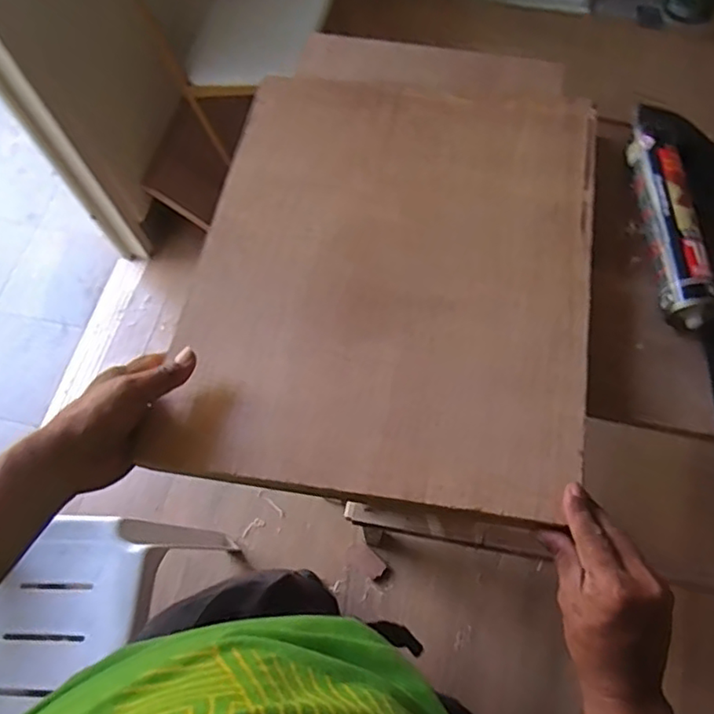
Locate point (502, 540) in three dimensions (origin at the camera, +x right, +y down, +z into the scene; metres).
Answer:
(0.243, 0.306, 0.981)

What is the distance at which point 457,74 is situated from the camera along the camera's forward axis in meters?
0.70

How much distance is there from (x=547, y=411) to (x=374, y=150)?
323mm

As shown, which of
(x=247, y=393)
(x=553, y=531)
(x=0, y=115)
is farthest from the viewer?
(x=0, y=115)

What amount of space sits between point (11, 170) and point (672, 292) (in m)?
1.86

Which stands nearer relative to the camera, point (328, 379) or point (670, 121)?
point (328, 379)

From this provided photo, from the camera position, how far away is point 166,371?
491mm

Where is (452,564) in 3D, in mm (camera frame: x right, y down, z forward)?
(204, 442, 1253)

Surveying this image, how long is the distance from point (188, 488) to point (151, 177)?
0.78m

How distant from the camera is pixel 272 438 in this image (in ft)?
1.63

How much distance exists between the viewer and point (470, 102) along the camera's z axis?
63.3 centimetres

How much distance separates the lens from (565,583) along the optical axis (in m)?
0.43

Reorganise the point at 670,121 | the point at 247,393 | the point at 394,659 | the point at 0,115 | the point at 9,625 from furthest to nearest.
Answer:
the point at 0,115 → the point at 9,625 → the point at 670,121 → the point at 247,393 → the point at 394,659

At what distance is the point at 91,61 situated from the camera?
1.38 metres

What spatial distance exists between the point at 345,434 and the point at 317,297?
0.442 ft

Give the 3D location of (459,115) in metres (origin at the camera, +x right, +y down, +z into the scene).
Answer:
(0.107, -0.252, 0.627)

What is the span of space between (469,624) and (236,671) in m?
1.00

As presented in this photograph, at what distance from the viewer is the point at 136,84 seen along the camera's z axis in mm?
1447

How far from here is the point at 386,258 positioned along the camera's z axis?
0.57 meters

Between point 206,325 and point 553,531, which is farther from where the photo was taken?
point 206,325

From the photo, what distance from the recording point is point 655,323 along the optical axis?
21.70 inches

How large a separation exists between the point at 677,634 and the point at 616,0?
1804mm

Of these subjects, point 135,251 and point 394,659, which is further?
point 135,251
